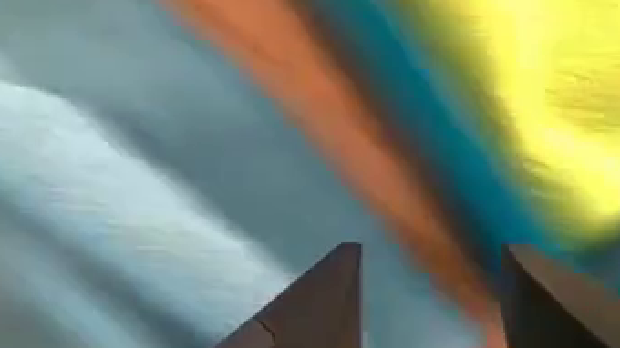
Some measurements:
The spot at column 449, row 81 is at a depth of 15 centimeters.
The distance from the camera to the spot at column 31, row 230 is 17 centimeters.
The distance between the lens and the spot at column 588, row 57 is 15 centimeters.
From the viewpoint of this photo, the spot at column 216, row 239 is 17 centimeters away.
